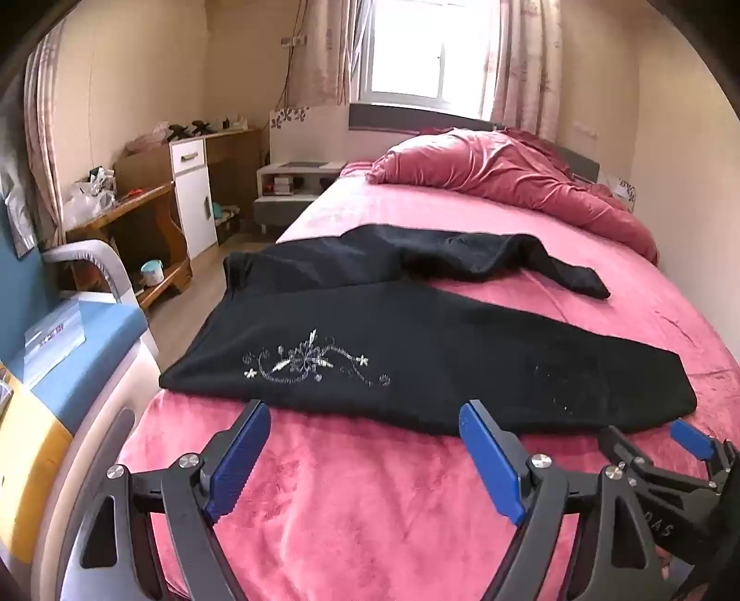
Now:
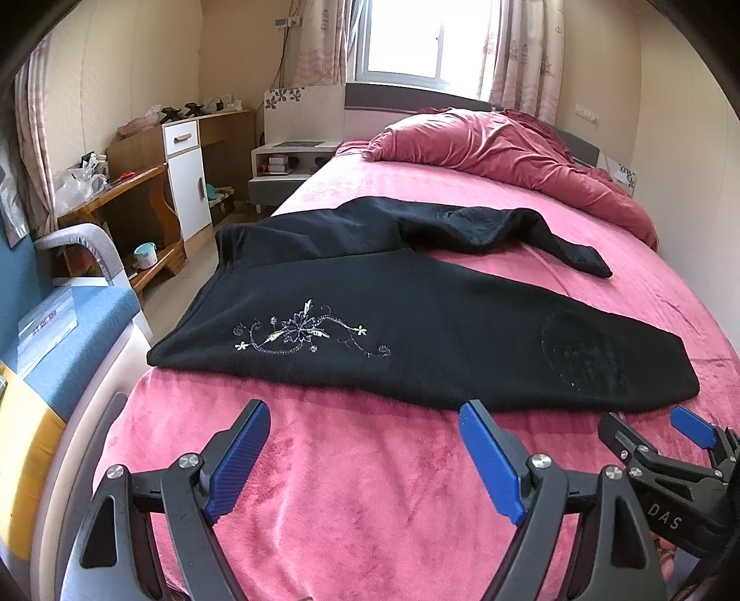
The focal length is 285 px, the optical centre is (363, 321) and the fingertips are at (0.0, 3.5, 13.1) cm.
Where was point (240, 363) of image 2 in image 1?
[249, 390]
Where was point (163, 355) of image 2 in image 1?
[175, 379]
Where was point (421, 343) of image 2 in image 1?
[419, 372]
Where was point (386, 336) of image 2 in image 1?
[386, 366]
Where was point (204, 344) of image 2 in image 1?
[214, 370]
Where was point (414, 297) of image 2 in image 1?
[413, 327]
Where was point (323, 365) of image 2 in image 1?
[326, 394]
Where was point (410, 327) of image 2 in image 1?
[408, 357]
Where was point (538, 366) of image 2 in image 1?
[532, 392]
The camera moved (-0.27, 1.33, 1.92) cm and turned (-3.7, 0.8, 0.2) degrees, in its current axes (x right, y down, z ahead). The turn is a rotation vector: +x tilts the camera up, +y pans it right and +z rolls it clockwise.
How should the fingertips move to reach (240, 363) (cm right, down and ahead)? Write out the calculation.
In image 1: (249, 390)
Lens distortion: small
Corrected for the turn = (249, 390) rotated by (3.7, -0.8, -0.2) degrees = (246, 372)
Disparity in y = 372 - 363 = 9 px, too small to triangulate
Depth ≈ 25.3 cm
Right of the camera ≈ -11.8 cm
Down from the camera ≈ 4.0 cm
From the fingertips = (right, down, depth) - fingertips = (-11.8, 4.0, 25.3) - (0.0, 3.5, 13.1) = (-11.8, 0.5, 12.2) cm
Between the fingers? no
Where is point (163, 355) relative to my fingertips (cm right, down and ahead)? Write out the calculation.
In image 1: (175, 379)
Lens distortion: too large to triangulate
Depth ≈ 25.2 cm
Right of the camera ≈ -21.6 cm
Down from the camera ≈ 3.7 cm
From the fingertips = (right, down, depth) - fingertips = (-21.6, 3.7, 25.2) - (0.0, 3.5, 13.1) = (-21.6, 0.2, 12.1) cm
Between the fingers? no
